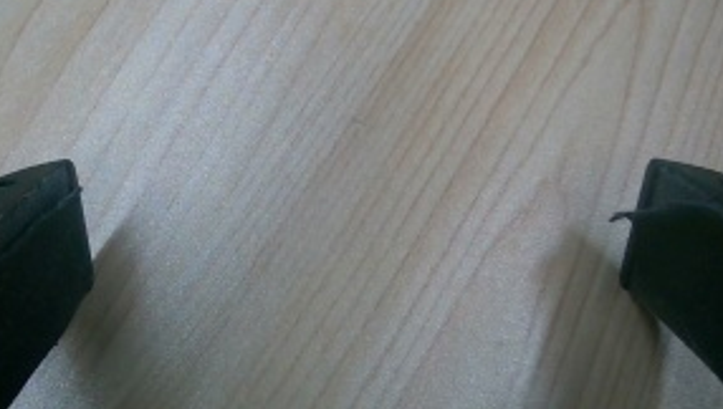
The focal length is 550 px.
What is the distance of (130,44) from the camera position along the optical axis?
0.363ft

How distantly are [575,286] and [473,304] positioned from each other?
18 mm

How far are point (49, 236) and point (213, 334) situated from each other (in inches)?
1.26

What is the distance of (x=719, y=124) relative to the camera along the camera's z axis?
0.114 m

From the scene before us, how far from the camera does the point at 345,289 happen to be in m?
0.096

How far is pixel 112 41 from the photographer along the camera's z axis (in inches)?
4.35

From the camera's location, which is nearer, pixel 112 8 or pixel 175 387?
pixel 175 387

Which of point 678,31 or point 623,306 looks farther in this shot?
point 678,31

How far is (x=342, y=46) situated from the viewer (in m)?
0.114

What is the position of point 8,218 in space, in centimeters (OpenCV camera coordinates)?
(-4.3, 0.2, 6.3)

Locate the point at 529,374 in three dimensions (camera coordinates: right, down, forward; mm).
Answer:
(27, 28, 94)

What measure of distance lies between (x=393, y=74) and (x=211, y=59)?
0.038 m

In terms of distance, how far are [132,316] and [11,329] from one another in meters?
0.029

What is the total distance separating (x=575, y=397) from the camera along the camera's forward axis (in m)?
0.093

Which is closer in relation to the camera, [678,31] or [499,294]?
[499,294]

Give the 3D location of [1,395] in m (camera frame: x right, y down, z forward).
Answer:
(-0.042, 0.022, 0.061)

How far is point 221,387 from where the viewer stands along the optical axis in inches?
3.48

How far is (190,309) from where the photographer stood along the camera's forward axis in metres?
0.092

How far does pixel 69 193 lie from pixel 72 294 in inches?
0.59

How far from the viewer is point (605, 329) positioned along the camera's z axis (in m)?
0.097
